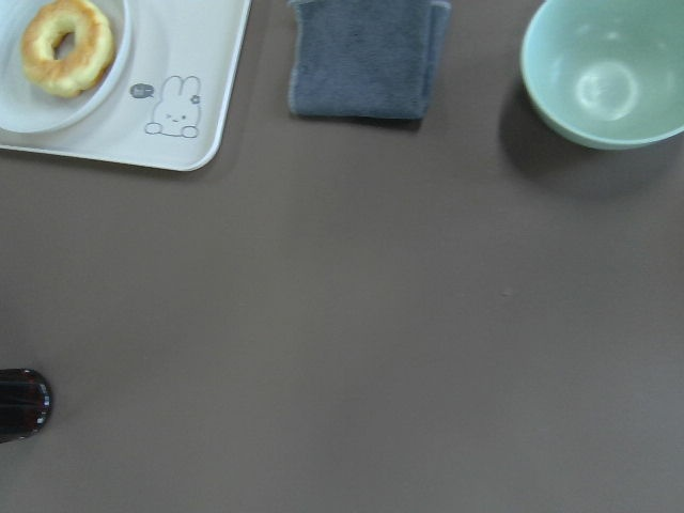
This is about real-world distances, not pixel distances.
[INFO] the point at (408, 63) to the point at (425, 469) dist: 33.7cm
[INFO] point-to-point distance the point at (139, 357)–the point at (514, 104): 39.9cm
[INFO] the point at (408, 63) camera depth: 43.1cm
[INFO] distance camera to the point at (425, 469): 38.1cm
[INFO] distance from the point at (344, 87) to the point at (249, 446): 32.3cm
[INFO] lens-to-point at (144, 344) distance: 45.5cm
